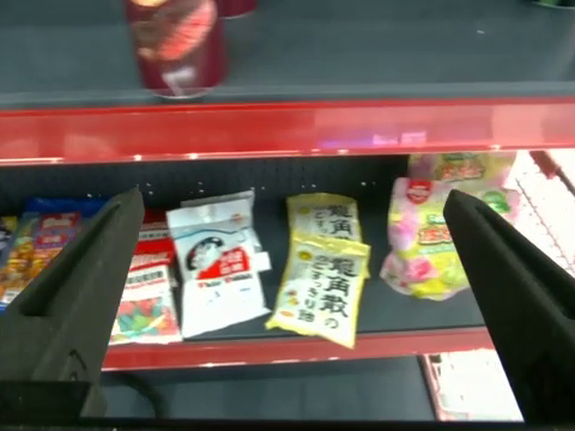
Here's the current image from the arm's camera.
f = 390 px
Q1. How far is point (260, 268) beyond point (452, 23) as seen from the camera? I need it in cm.
A1. 26.8 centimeters

Q2. How far is point (339, 343) beyond point (139, 108) as seen from the camera? I need it in cm.
A2. 30.5 centimeters

Q3. How far is point (215, 363) beyond point (6, 393) as seen from the camera? I need it in cm.
A3. 55.0 centimeters

Q4. Quick check: how far is point (215, 363) from point (452, 23)? I need it in cm.
A4. 54.0 centimeters

Q5. Where along the depth axis is point (561, 156), counting from the camera? I need it in cm.
A5. 59.2 centimeters

Q6. What's the as-the-crow-flies distance from point (139, 108) to point (561, 156)? I need it in cm.
A6. 58.6 centimeters

